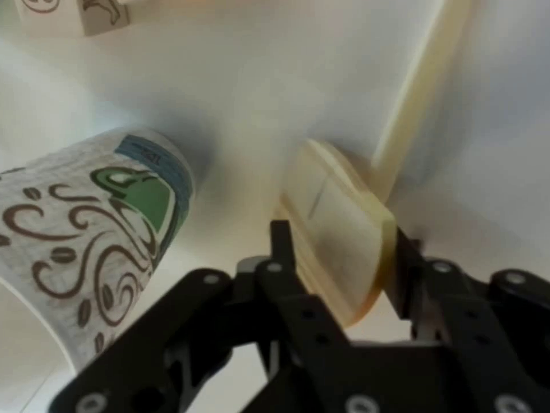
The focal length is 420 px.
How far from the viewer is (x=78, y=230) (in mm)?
131

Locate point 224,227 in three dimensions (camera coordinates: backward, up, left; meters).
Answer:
(-0.221, -0.011, 0.027)

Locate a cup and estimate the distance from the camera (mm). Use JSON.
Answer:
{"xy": [113, 229], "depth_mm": 144}

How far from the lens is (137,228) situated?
0.509 ft

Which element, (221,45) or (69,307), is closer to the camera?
(69,307)

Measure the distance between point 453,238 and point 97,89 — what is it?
18.0 cm

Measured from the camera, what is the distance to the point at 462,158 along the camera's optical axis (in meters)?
0.172

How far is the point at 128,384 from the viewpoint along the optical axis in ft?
0.266

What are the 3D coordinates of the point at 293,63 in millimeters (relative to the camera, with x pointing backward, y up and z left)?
(-171, 58, -7)

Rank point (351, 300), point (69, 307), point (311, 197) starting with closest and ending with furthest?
point (69, 307) → point (351, 300) → point (311, 197)

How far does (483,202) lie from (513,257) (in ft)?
0.099

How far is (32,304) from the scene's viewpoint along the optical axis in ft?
0.350

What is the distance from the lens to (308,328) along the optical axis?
0.305ft

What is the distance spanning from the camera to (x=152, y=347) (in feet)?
0.300

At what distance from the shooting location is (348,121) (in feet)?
0.580

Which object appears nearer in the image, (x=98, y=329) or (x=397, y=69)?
(x=98, y=329)

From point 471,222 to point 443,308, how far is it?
96 mm

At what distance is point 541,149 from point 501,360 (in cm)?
11.0
